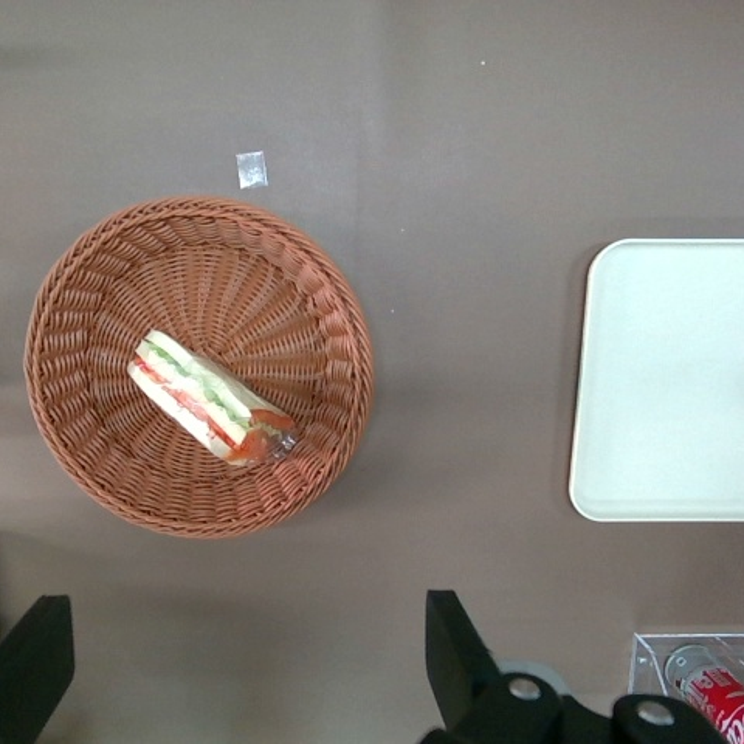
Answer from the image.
**With the camera turning rightward, would whatever is at the centre of the current view leave the shot later or earlier than the sandwich?**
Later.

**In the camera image, which side of the sandwich, right or left, is the one nearer the gripper?**
Right.

